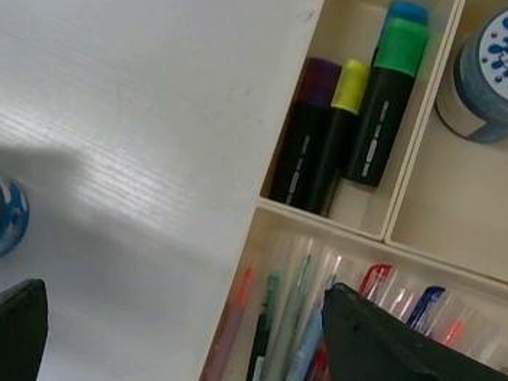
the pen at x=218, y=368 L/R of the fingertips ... right
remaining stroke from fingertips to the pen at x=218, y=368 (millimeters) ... 84
